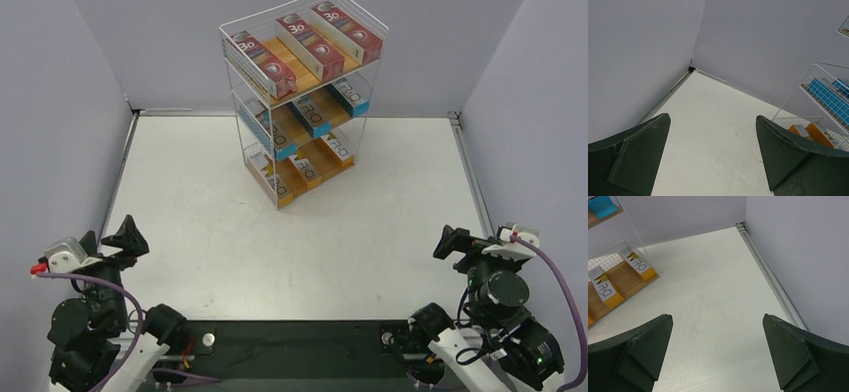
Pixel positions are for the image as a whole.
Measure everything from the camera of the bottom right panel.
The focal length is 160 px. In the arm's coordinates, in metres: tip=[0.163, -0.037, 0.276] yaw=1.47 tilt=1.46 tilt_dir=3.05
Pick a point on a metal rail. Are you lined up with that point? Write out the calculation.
Metal rail: at (771, 282)
Spot straight below the gripper: (725, 368)
Offset right in the picture ~ 0.161 m
Offset up in the picture ~ 0.267 m
Picture right, in the arm's axes = (cos(yaw), sin(yaw)) = (cos(1.47), sin(1.47)) = (0.101, 0.995)
Picture up, in the arm's axes = (-sin(yaw), cos(yaw)) = (-0.995, 0.101)
Move = offset right * picture right + offset up * picture up = 0.161 * (0.101, 0.995) + 0.267 * (-0.995, 0.101) = (-0.249, 0.187) m
Goal = tip + move = (0.163, -0.037) + (-0.249, 0.187) = (-0.086, 0.150) m
Length of the move = sqrt((-0.249)**2 + 0.187**2) = 0.311 m
Lined up (within 0.02 m)? 0.311 >= 0.02, so no
